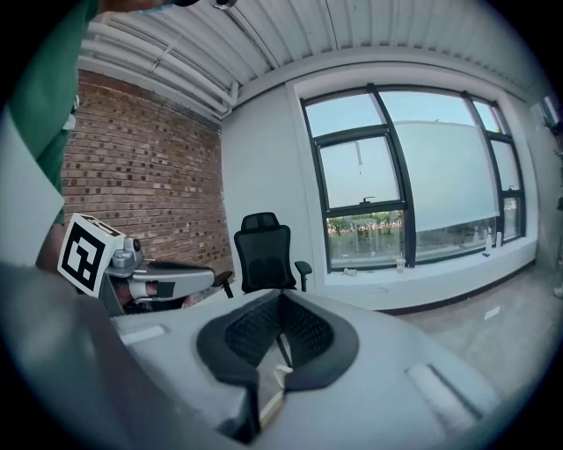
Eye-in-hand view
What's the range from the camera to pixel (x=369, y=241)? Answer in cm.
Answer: Estimated at 130 centimetres.
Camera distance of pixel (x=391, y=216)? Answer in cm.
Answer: Approximately 119 centimetres.
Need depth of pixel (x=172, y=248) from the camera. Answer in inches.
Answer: Roughly 38 inches.
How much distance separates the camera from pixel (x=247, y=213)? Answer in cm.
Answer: The depth is 146 centimetres.
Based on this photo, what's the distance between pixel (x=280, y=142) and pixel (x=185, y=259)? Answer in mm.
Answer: Close to 1494 millimetres.
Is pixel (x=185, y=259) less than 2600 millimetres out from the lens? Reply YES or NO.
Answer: YES
